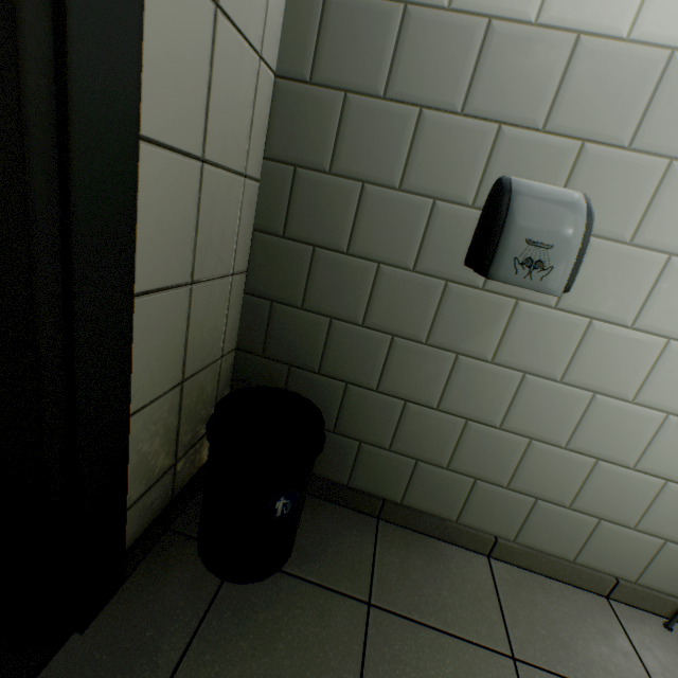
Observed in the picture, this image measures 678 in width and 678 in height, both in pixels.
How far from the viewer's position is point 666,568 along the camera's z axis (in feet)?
4.49

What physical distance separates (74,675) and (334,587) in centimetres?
74

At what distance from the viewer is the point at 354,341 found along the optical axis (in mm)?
1347

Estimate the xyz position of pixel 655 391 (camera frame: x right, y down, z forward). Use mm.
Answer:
(1108, 184, 1188)

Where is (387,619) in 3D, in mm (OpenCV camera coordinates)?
(164, 955, 1155)

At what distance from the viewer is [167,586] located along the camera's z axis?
3.59 feet

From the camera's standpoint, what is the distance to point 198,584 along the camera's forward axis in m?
1.12

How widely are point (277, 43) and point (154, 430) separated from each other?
1.28m

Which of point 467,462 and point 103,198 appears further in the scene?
point 467,462

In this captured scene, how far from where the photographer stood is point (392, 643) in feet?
3.58

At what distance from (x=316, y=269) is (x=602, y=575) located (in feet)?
5.67

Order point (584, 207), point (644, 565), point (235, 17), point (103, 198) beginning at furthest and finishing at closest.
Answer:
point (644, 565) → point (584, 207) → point (235, 17) → point (103, 198)

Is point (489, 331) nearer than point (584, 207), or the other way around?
point (584, 207)

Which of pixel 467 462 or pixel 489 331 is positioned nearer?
pixel 489 331

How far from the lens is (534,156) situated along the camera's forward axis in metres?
1.06

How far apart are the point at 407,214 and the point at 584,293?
0.65 m

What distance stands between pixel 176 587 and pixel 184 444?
1.46 feet

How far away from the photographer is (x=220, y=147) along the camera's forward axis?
0.96 metres

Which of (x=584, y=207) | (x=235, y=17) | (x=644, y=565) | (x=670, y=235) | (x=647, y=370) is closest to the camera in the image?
(x=235, y=17)

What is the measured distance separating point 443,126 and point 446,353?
30.1 inches

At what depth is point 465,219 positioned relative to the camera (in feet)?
3.76

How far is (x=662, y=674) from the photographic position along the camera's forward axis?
1198mm

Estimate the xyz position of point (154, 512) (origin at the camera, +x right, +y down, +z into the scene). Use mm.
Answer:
(-639, 599, 1172)
